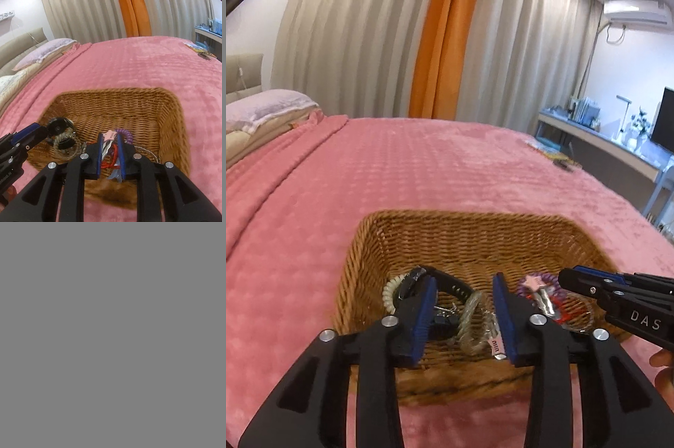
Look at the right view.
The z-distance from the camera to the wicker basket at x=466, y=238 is 25.0cm.
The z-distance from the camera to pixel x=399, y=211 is 23.2cm.
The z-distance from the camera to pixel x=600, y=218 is 43.0cm.
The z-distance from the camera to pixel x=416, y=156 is 56.7cm.
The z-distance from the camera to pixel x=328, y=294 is 19.5cm.
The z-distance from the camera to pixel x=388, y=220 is 22.8cm.
